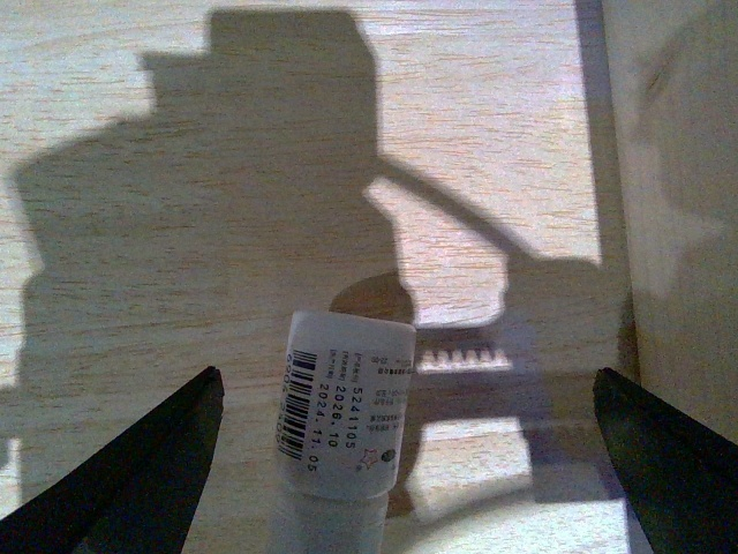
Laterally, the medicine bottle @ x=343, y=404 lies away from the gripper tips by 0.013 m left.
